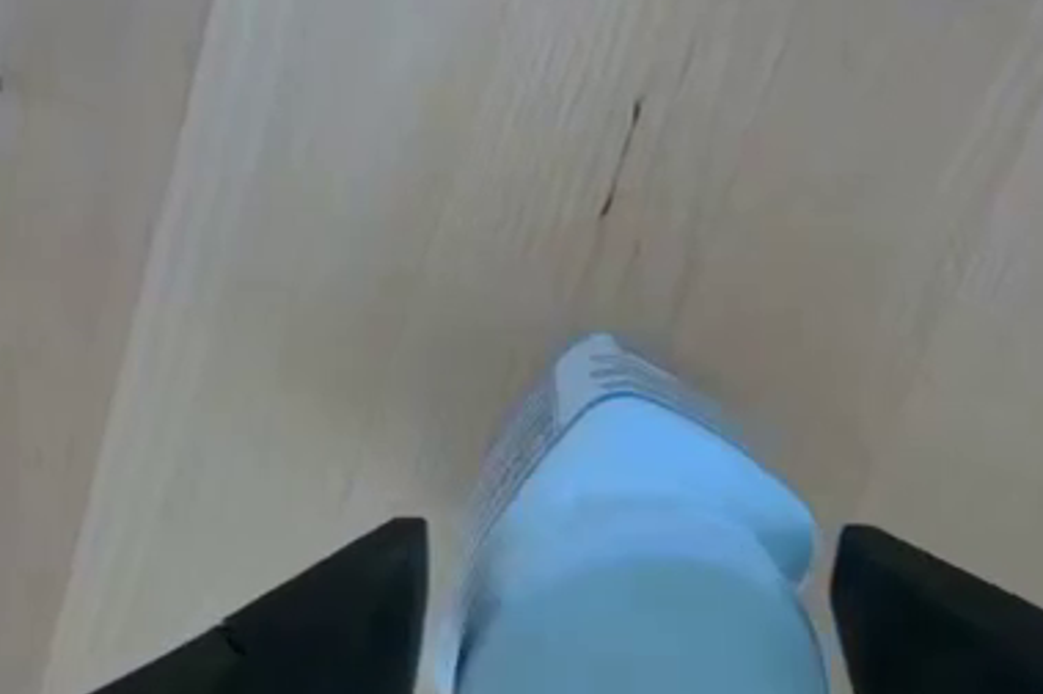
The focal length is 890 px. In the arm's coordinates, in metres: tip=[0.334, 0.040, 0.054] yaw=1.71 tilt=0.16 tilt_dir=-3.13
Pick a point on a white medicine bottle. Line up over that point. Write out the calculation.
White medicine bottle: at (645, 692)
Going straight down, the gripper lands at: (635, 566)
Gap right in the picture ~ -0.001 m
Gap up in the picture ~ -0.006 m
Picture right, in the arm's axes = (cos(yaw), sin(yaw)) = (cos(1.71), sin(1.71)) = (-0.139, 0.990)
Picture up, in the arm's axes = (-sin(yaw), cos(yaw)) = (-0.990, -0.139)
Move = gap right * picture right + gap up * picture up = -0.001 * (-0.139, 0.990) + (-0.006) * (-0.990, -0.139) = (0.006, 0.000) m
New position = tip + move = (0.334, 0.040) + (0.006, 0.000) = (0.340, 0.040) m
Distance to move = sqrt(0.006**2 + 0.000**2) = 0.006 m
Already lined up (within 0.02 m)? 0.006 < 0.02, so yes
